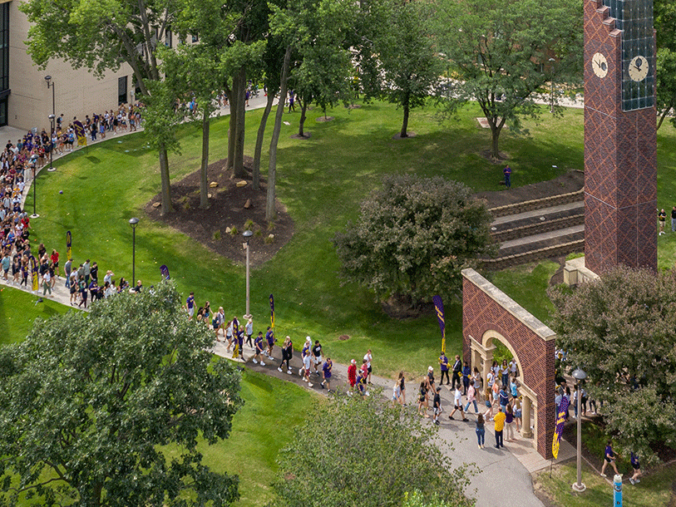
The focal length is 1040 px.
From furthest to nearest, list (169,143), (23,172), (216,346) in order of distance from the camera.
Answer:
1. (23,172)
2. (169,143)
3. (216,346)

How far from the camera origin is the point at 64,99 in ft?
220

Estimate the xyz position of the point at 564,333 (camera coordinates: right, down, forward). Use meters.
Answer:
(7.93, 2.81, 36.02)

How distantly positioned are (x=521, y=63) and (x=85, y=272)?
24339 millimetres

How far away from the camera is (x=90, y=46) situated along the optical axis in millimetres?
51858

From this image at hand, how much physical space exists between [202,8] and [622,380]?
26832 millimetres

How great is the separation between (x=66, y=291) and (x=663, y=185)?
3258 cm

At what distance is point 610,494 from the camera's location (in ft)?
111

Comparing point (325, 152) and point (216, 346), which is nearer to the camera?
point (216, 346)

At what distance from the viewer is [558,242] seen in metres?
51.6

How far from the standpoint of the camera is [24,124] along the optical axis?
6804 cm

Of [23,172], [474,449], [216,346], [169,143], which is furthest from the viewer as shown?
[23,172]

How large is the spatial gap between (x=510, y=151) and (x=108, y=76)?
27455 millimetres

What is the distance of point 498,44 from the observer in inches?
2145

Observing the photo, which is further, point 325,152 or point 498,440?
point 325,152

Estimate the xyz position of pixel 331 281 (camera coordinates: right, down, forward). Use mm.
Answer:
(-306, 1327, 49787)

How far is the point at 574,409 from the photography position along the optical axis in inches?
1519

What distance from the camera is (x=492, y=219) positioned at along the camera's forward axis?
46267 mm

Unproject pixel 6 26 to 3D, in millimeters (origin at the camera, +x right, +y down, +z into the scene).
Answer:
(-20531, -14114, 66204)

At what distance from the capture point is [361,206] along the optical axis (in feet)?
155

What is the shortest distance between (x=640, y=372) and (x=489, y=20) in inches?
1023

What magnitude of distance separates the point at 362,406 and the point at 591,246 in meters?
17.3

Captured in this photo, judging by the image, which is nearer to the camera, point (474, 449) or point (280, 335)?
point (474, 449)
